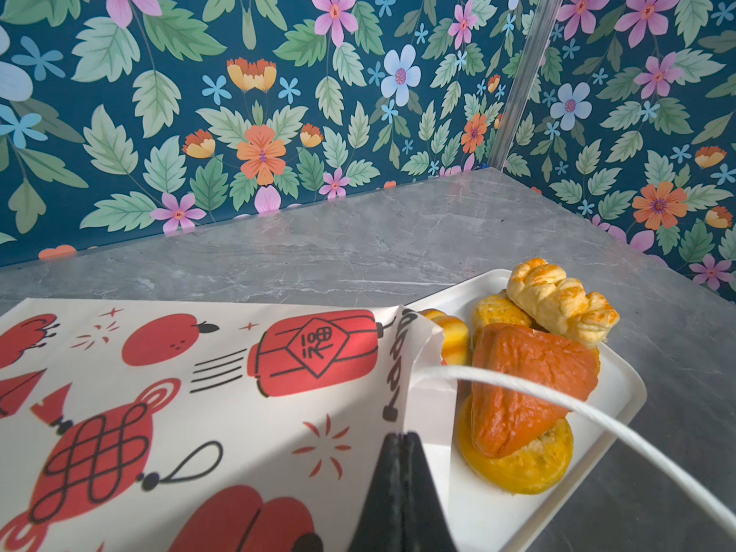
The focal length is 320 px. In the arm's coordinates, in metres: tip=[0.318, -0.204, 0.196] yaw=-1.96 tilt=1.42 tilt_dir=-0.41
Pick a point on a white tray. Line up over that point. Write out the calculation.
White tray: at (494, 519)
Going straight down, the gripper lands: below the picture
Gap right in the picture ≈ 0.098 m
Gap up in the picture ≈ 0.048 m
Picture right, in the arm's axes = (cos(yaw), sin(yaw)) = (cos(-1.96), sin(-1.96)) = (-0.379, -0.925)
Picture up, in the arm's axes = (-sin(yaw), cos(yaw)) = (0.925, -0.379)
Move = gap right × picture right + gap up × picture up = 0.098 × (-0.379, -0.925) + 0.048 × (0.925, -0.379) = (0.007, -0.109) m
Target = tip + move = (0.318, -0.204) + (0.007, -0.109) = (0.325, -0.313) m
Distance to move = √(0.007² + (-0.109)²) = 0.109 m
Lined up already (within 0.02 m)? 0.109 ≥ 0.02, so no
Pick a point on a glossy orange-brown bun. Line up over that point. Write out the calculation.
Glossy orange-brown bun: at (516, 350)
Going straight down, the gripper lands: below the picture
Gap right in the picture ≈ 0.109 m
Gap up in the picture ≈ 0.131 m
Picture right, in the arm's axes = (cos(yaw), sin(yaw)) = (cos(-1.96), sin(-1.96)) = (-0.379, -0.925)
Picture up, in the arm's axes = (-sin(yaw), cos(yaw)) = (0.925, -0.379)
Move = gap right × picture right + gap up × picture up = 0.109 × (-0.379, -0.925) + 0.131 × (0.925, -0.379) = (0.080, -0.150) m
Target = tip + move = (0.318, -0.204) + (0.080, -0.150) = (0.398, -0.354) m
Distance to move = √(0.080² + (-0.150)²) = 0.170 m
Lined up already (within 0.02 m)? 0.170 ≥ 0.02, so no
